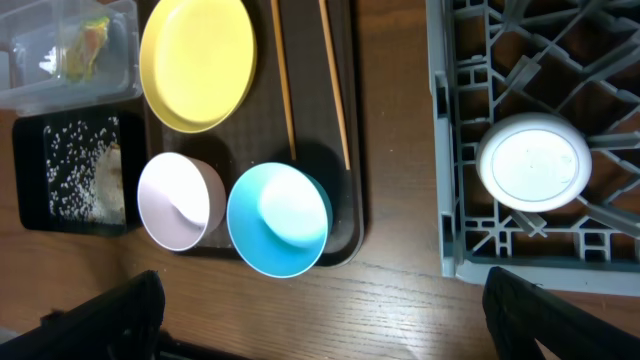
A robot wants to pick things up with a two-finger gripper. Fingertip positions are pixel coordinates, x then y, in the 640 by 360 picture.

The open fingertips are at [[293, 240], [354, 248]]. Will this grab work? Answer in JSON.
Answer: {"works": true}

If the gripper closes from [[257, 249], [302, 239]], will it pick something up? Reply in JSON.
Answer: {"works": false, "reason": "too_narrow"}

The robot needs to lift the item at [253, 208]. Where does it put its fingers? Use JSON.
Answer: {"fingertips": [[265, 156], [285, 210]]}

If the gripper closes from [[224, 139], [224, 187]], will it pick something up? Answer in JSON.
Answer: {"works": false, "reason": "finger_hits_object"}

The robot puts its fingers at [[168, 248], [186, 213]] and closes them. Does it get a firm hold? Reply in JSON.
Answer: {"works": true}

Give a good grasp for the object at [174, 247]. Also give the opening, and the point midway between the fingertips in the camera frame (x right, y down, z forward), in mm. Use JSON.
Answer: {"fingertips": [[187, 212], [195, 261]], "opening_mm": 66, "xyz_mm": [-166, 78, 428]}

